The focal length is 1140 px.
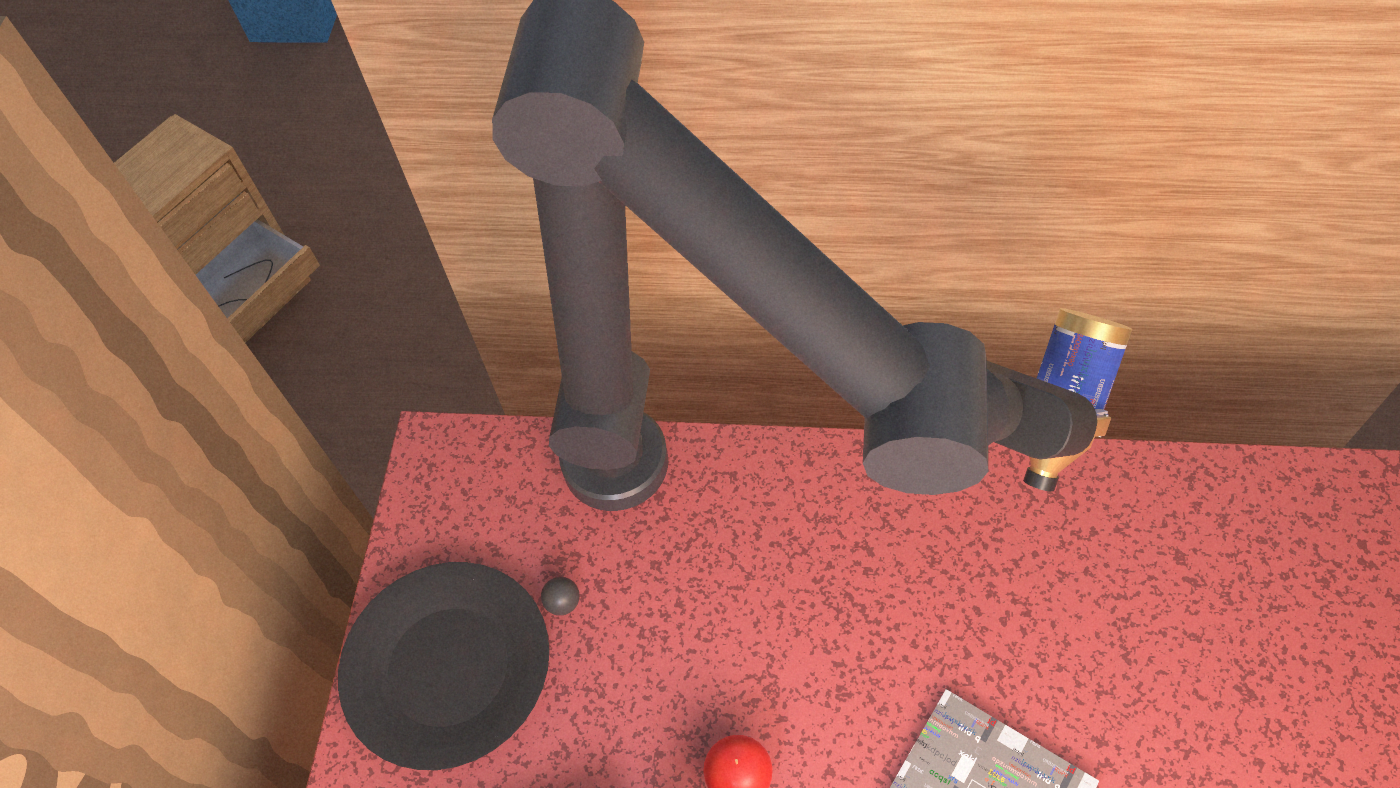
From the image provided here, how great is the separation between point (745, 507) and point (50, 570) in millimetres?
657

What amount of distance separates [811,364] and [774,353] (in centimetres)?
78.0

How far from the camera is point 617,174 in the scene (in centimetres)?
77.6

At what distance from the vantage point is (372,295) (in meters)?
2.510

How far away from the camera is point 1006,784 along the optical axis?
3.472ft

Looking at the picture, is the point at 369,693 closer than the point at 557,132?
No

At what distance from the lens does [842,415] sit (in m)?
1.736

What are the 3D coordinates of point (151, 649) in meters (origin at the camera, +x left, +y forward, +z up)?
(0.526, 1.090, -0.245)

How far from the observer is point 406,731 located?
112.3 cm

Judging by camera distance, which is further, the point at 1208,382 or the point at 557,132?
the point at 1208,382

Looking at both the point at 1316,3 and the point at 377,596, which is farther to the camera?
the point at 377,596

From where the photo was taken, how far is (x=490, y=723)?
111.9cm

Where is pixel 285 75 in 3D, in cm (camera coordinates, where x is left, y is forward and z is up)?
(105.5, 289.6, 81.1)

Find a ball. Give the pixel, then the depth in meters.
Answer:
(560, 596), 1.155 meters

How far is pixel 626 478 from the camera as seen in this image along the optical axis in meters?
1.223

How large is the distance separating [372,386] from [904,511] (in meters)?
1.482

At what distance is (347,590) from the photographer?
1.552 meters

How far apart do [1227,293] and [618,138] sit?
0.962 metres
